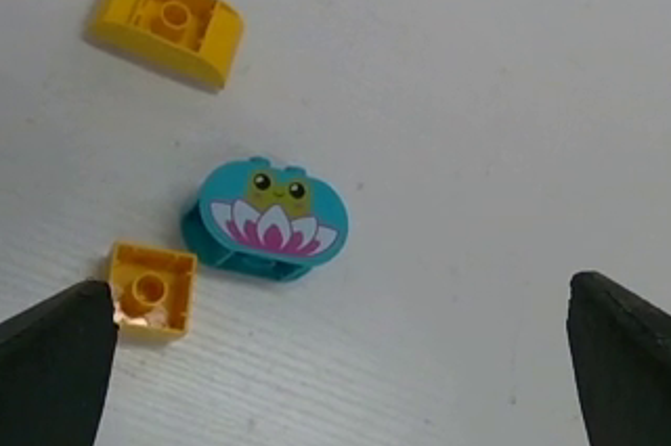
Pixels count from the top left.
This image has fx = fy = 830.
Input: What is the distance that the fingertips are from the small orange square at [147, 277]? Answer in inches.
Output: Approximately 7.2 inches.
